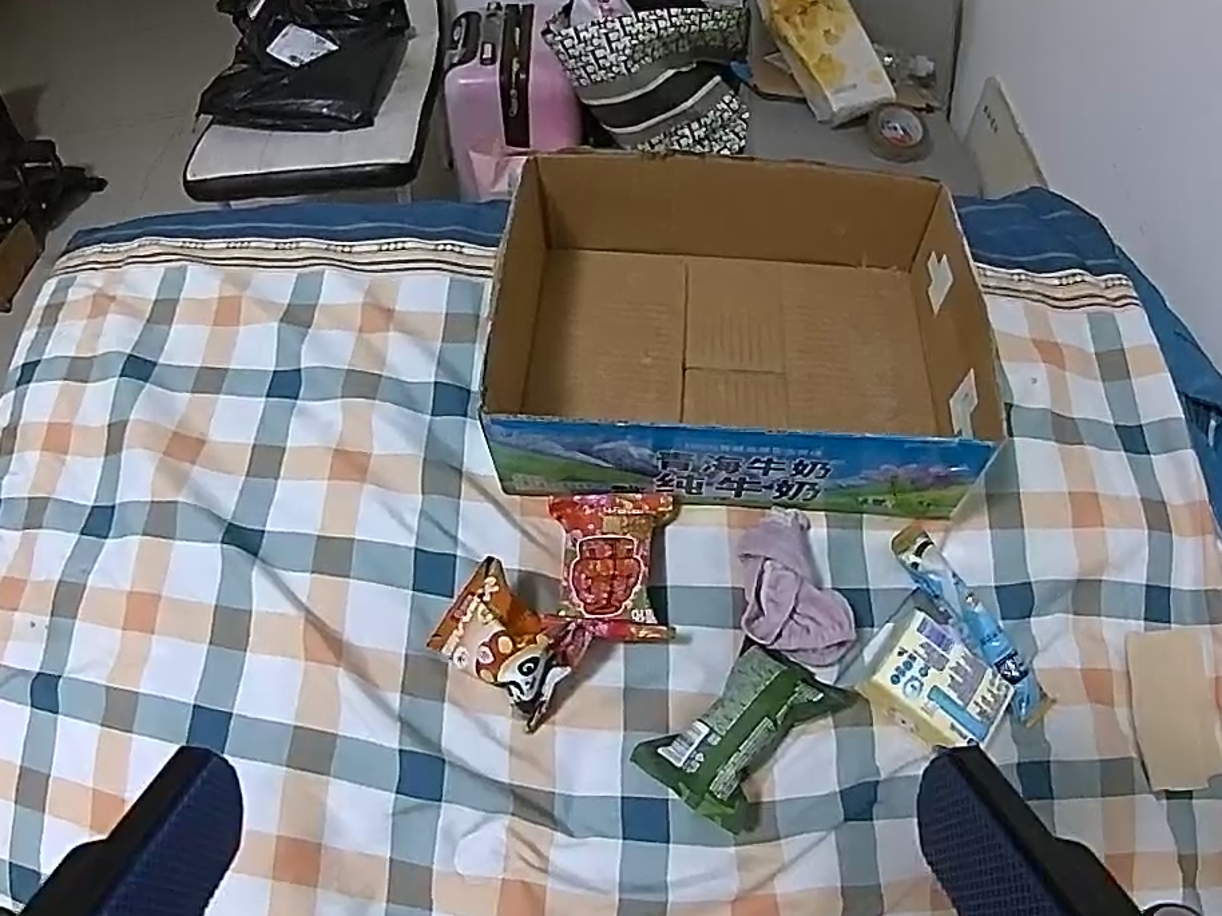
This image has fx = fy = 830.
Operator: Given that the beige card won't move, must the blue tube packet at (x=967, y=625) go left or right to reach it?
Robot: Right.
Operator: What should the robot do to move the orange packet at (x=492, y=638) to where the red snack packet at (x=608, y=567) is? Give the distances along the camera's left/right, up/down and forward/back.
Robot: 0.07 m right, 0.04 m up, 0.04 m forward.
Operator: Compared with the blue tube packet at (x=967, y=625), is the pink suitcase at (x=512, y=90) further right or left in the photo?
Robot: Left.
Operator: With respect to the pink suitcase at (x=512, y=90), where is the orange packet at (x=492, y=638) in depth from the camera: farther or closer?
Robot: Closer.
Operator: Can you tell me if the pink suitcase at (x=512, y=90) is right or left of the empty cardboard box at (x=960, y=297) in this shot?
Robot: Left.
